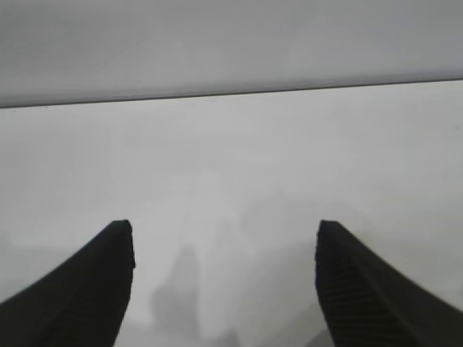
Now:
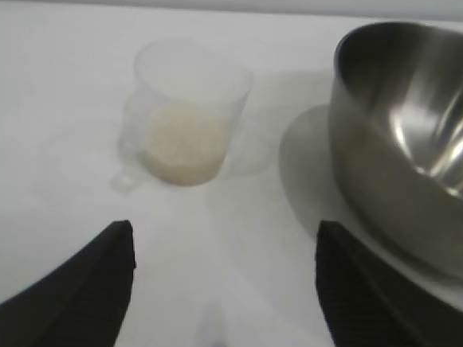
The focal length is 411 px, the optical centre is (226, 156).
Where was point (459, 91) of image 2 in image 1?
out of view
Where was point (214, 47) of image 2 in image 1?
[173, 198]
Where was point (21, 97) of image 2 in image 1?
out of view
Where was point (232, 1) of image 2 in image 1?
[210, 79]
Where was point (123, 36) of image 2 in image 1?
[31, 194]
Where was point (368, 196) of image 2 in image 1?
out of view
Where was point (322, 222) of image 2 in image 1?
on the gripper
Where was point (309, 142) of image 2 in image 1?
out of view
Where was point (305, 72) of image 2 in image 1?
[299, 239]
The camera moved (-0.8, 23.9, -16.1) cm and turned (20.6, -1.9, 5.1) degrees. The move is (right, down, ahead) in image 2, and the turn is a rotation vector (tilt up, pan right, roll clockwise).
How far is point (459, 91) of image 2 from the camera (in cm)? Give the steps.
In image 1: out of view, so can't triangulate
Depth by eye ~ 32.9 cm
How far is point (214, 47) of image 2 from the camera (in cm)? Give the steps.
In image 1: (173, 198)
Lens distortion: small
Corrected for the turn = (173, 198) rotated by (-20.6, 1.9, -5.1) degrees = (193, 364)
Disparity in y = 364 - 47 = 317 px
Pixels from centre = 364 - 156 = 208 px
Depth = (focal length * move down - pixels from centre * move ahead) / disparity = (411 * 23.9 - 208 * (-16.1)) / 317 = (9822.9 - (-3348.8)) / 317 = 13171.7 / 317 = 41.6 cm
